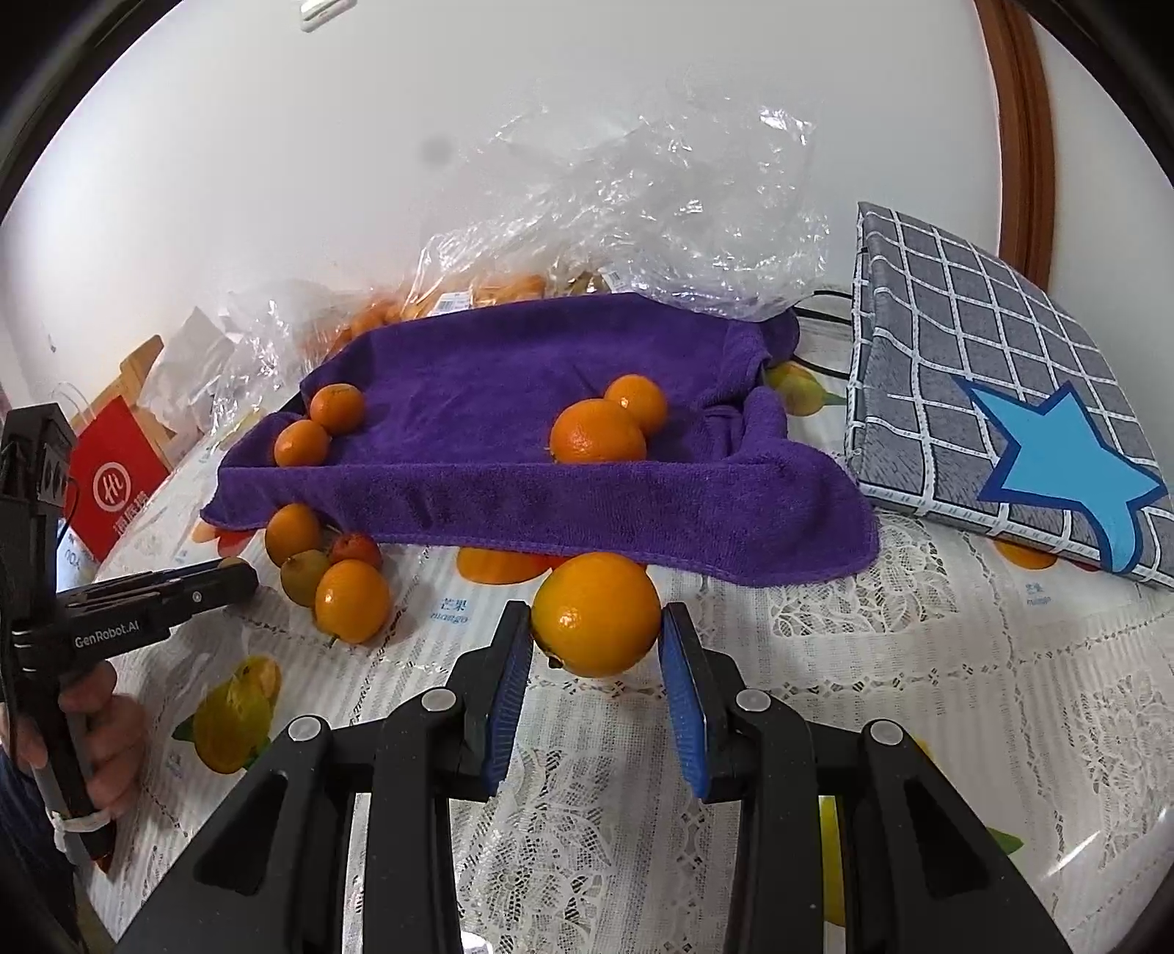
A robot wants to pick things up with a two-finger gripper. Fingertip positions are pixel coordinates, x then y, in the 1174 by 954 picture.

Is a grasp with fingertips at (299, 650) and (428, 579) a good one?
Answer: Yes

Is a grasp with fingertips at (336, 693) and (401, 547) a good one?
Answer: Yes

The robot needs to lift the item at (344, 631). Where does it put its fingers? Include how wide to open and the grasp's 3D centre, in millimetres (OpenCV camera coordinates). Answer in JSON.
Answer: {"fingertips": [[316, 658], [409, 572]], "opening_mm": 56, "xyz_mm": [-97, 48, 167]}

